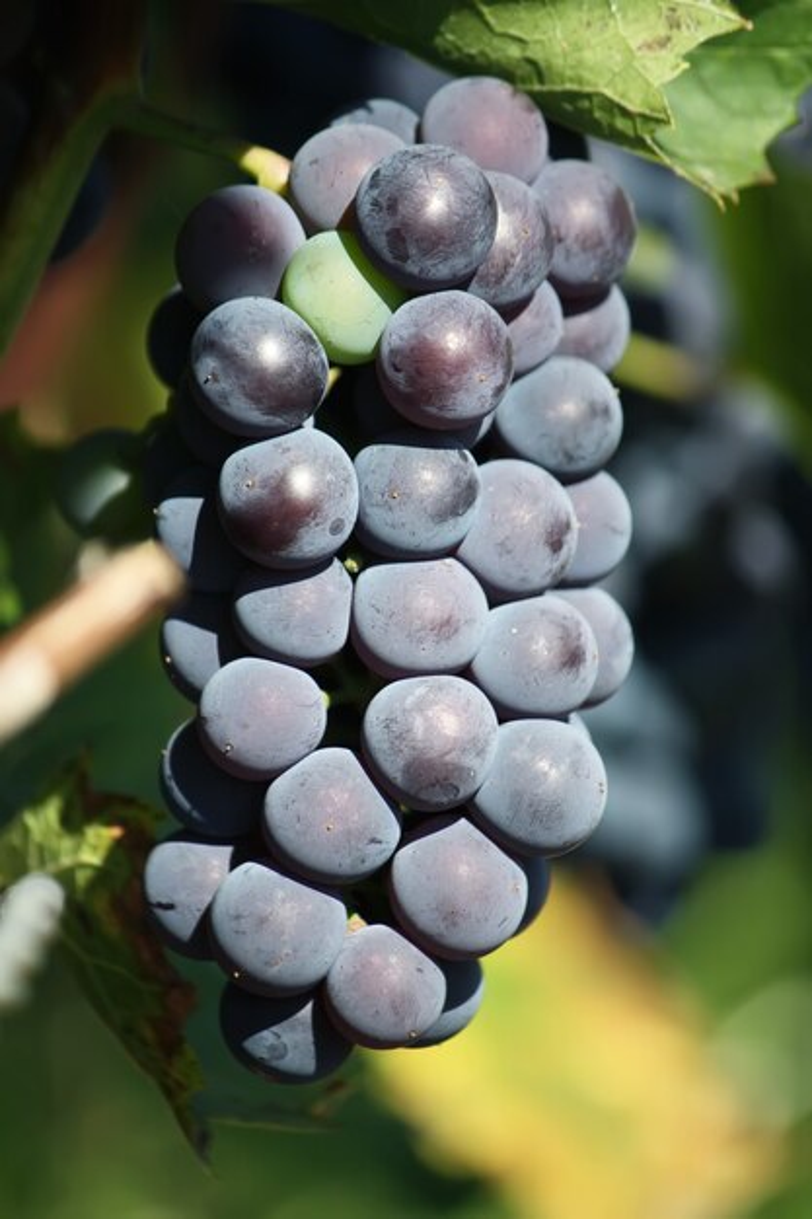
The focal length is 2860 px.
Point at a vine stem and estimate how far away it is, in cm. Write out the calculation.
Position in the image: (207, 143)
Opposite edges: (121, 110), (289, 174)
Size in pixels = sqrt((289 - 121)^2 + (174 - 110)^2) = 180 px
True size: about 2.1 cm
Depth = focal length * true size / size in pixels = 2860 * 2.1 / 180 = 33.4 cm
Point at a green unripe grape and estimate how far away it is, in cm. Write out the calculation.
Position in the image: (341, 296)
Opposite edges: (310, 238), (372, 357)
Size in pixels = sqrt((372 - 310)^2 + (357 - 238)^2) = 134 px
True size: about 1.5 cm
Depth = focal length * true size / size in pixels = 2860 * 1.5 / 134 = 32.0 cm
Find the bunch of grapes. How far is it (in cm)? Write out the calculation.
Position in the image: (386, 567)
Opposite edges: (324, 1073), (448, 84)
Size in pixels = sqrt((448 - 324)^2 + (1073 - 84)^2) = 997 px
True size: about 11.1 cm
Depth = focal length * true size / size in pixels = 2860 * 11.1 / 997 = 31.8 cm
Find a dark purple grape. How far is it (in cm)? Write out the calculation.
Position in the image: (427, 217)
Opposite edges: (402, 148), (452, 287)
Size in pixels = sqrt((452 - 402)^2 + (287 - 148)^2) = 148 px
True size: about 1.6 cm
Depth = focal length * true size / size in pixels = 2860 * 1.6 / 148 = 30.9 cm
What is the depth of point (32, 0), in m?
0.360
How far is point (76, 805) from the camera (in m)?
0.363
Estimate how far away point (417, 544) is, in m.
0.314
